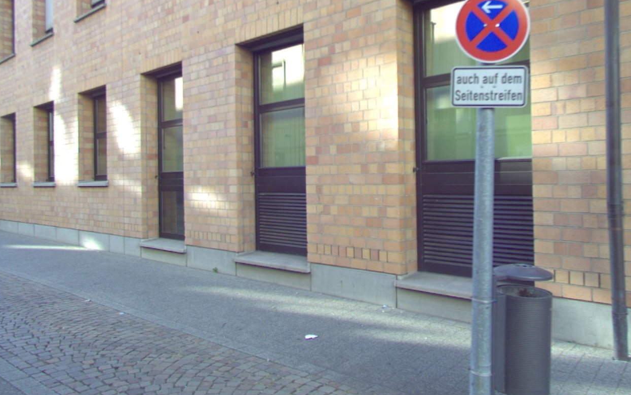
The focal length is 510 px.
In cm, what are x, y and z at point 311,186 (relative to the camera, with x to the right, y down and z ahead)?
(-6, -14, 668)

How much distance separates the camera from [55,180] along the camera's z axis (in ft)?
41.9

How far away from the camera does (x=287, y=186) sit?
24.2ft

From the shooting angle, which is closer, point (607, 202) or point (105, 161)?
point (607, 202)

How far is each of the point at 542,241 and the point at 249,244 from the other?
14.7ft

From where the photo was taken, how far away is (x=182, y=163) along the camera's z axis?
32.0ft

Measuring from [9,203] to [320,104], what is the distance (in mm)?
12997

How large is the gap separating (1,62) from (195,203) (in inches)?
460

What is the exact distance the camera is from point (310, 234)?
666 centimetres

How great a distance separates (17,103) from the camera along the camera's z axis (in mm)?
14717

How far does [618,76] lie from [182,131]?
27.1 feet

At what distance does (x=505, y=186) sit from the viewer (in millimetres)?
5220

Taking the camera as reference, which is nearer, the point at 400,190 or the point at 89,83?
the point at 400,190

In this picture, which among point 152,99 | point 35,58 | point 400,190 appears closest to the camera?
point 400,190

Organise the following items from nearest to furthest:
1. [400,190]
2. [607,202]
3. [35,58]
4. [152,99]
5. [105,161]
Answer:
[607,202] < [400,190] < [152,99] < [105,161] < [35,58]

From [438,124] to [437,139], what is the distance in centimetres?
20

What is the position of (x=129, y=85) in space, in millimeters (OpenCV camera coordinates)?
(-3686, -2160, 10018)

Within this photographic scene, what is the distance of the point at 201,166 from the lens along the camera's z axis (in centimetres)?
840

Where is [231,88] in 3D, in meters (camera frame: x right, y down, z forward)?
(-1.31, -1.64, 7.77)

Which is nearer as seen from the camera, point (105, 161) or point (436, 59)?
point (436, 59)

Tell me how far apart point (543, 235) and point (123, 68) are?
8644mm

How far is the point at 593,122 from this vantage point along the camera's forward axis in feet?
14.3

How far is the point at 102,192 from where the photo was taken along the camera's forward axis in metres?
11.0
